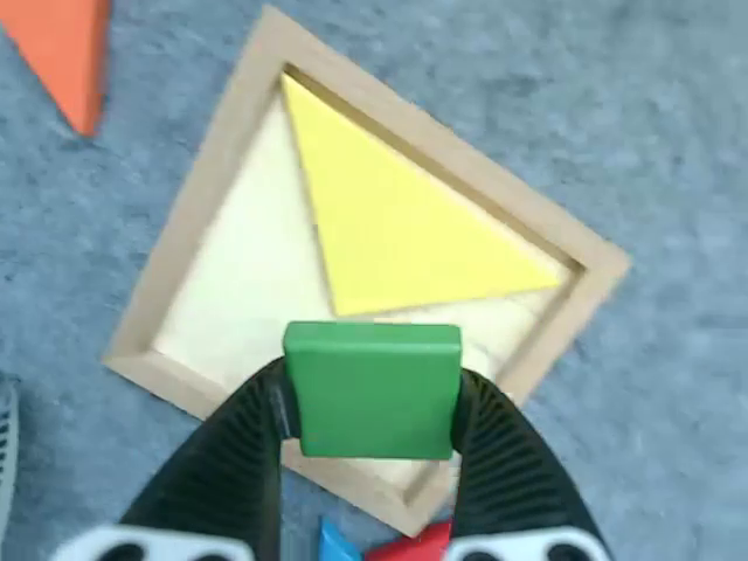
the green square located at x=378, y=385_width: 3.6 centimetres
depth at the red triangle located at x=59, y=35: 14.1 centimetres
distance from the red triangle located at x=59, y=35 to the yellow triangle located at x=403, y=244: 10.9 centimetres
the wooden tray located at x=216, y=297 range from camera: 17.1 centimetres
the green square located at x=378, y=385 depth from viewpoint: 11.7 centimetres
